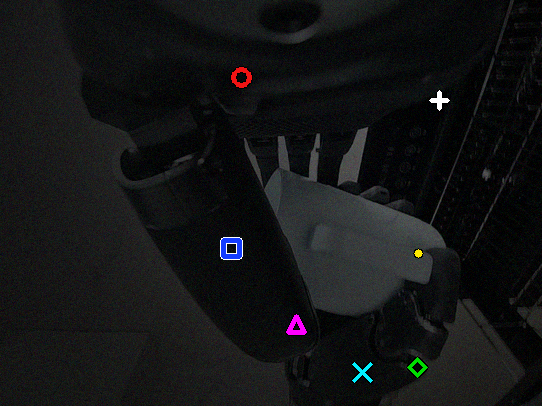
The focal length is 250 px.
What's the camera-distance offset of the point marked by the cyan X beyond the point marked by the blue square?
8.4 centimetres
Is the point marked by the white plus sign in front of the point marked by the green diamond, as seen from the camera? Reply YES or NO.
NO
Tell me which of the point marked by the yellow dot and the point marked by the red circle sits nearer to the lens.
the point marked by the red circle
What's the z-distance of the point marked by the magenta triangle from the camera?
8.1 centimetres
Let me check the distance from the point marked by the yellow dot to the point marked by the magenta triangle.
9.0 centimetres
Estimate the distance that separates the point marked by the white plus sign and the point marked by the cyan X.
30.8 centimetres
